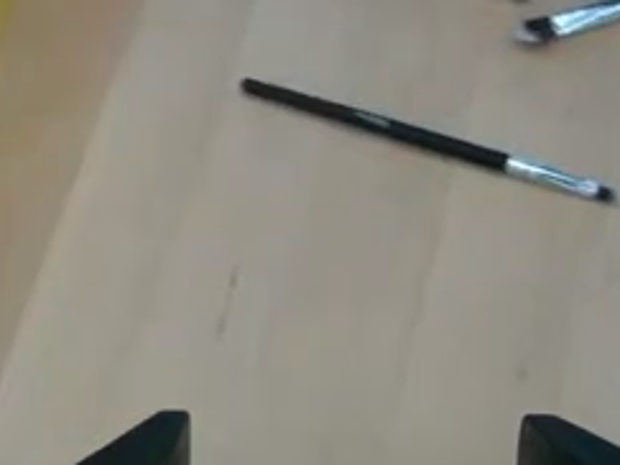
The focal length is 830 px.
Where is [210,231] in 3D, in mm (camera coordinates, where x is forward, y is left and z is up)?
(301, 37, 0)

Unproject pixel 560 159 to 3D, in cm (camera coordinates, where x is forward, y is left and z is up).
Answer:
(29.2, -8.6, 2.5)

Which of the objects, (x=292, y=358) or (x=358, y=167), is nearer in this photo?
(x=292, y=358)

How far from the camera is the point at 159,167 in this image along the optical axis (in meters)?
0.315

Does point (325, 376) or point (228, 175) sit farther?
point (228, 175)

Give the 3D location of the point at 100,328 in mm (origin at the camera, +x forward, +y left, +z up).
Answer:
(292, 75, -34)

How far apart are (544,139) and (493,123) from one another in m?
0.019

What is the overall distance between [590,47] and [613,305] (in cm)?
9.8

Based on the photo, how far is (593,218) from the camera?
282 millimetres

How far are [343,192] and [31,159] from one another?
0.125 metres

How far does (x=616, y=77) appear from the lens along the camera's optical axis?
302mm

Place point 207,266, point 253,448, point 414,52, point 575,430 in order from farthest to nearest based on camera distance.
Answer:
point 414,52
point 207,266
point 253,448
point 575,430

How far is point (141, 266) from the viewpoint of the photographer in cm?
29.9

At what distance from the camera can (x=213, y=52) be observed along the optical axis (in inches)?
13.09

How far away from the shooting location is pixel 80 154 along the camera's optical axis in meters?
0.322

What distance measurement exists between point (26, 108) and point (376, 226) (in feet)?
0.500

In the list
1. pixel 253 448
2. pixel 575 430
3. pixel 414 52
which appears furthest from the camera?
pixel 414 52

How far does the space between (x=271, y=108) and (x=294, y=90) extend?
11mm

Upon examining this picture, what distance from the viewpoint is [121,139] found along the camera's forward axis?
1.058 feet

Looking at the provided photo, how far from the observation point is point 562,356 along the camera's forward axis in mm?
265

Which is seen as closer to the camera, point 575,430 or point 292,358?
point 575,430

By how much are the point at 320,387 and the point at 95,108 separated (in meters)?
0.146

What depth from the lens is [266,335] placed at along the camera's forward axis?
0.282m
